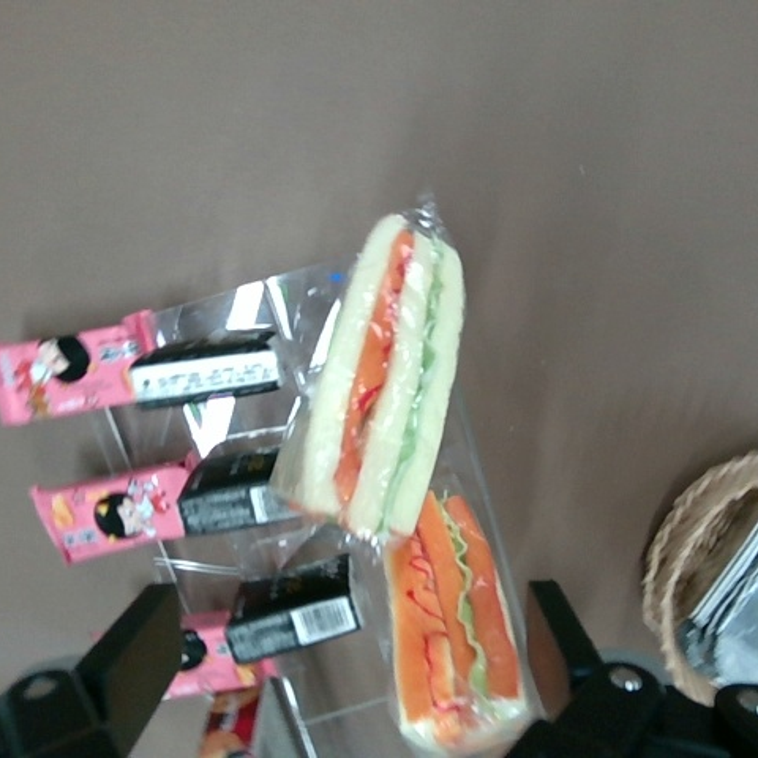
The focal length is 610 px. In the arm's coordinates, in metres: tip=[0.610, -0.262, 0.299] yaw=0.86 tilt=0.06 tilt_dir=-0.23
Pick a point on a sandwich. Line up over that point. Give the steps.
Sandwich: pixel (454, 640)
Spot straight below the gripper: (364, 518)
Error right in the picture: about 0.032 m
Error up in the picture: about -0.068 m
Picture right, in the arm's axes = (cos(yaw), sin(yaw)) = (cos(0.86), sin(0.86)) = (0.652, 0.758)
Picture up, in the arm's axes = (-sin(yaw), cos(yaw)) = (-0.758, 0.652)
Move = error right * picture right + error up * picture up = 0.032 * (0.652, 0.758) + (-0.068) * (-0.758, 0.652) = (0.072, -0.020) m
New position = tip + move = (0.610, -0.262) + (0.072, -0.020) = (0.682, -0.282) m
Distance to move = sqrt(0.072^2 + (-0.020)^2) = 0.075 m
Lined up to begin with (within 0.02 m)? 0.075 >= 0.02, so no
